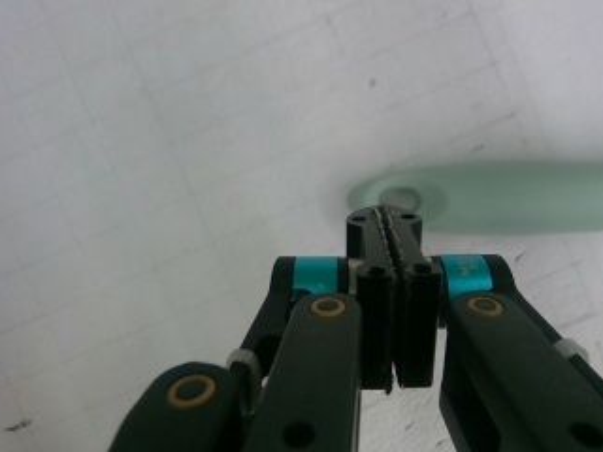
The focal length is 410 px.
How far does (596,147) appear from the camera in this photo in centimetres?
13.6

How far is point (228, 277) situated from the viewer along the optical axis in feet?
0.501

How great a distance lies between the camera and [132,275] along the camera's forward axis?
0.156m

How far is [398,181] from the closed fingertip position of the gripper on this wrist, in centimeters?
4.3

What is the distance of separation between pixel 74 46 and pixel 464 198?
151 millimetres

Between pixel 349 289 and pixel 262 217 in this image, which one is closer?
pixel 349 289

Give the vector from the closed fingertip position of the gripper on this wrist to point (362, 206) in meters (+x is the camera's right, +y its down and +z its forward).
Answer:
(0.004, -0.014, 0.035)

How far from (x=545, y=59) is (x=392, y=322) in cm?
12.3

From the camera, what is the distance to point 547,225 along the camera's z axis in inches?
5.48

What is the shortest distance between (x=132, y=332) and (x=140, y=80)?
0.304 feet

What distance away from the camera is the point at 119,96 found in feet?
0.505

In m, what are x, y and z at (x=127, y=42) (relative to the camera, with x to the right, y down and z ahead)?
(-0.062, -0.066, 0.153)

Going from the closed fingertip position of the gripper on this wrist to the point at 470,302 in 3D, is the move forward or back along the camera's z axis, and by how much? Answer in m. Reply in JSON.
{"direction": "back", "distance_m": 0.048}

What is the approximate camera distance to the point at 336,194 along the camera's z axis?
0.482 feet

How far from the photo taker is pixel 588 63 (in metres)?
0.135

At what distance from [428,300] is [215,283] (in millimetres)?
102

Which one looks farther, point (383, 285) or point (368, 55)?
point (368, 55)

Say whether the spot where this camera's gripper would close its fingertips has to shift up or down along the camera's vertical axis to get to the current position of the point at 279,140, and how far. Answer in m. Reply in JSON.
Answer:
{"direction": "up", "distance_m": 0.037}

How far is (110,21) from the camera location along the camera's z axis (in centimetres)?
15.3

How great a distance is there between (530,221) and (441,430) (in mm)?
83

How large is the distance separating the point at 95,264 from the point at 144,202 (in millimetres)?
30

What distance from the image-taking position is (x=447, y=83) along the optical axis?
0.462 ft

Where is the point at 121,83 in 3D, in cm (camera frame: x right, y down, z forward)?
(-6.5, -5.2, 15.4)

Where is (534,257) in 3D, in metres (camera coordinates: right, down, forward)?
(0.084, 0.011, 0.140)
